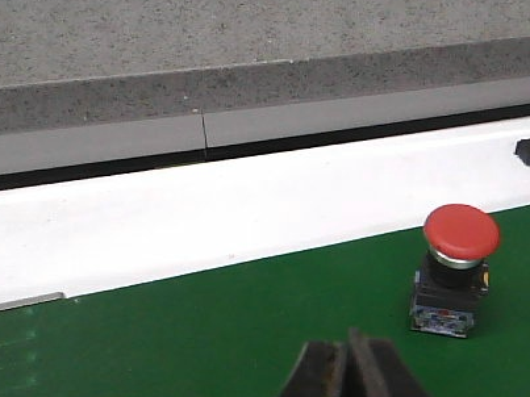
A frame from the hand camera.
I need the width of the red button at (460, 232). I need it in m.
0.037 m
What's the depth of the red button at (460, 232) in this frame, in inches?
12.6 in
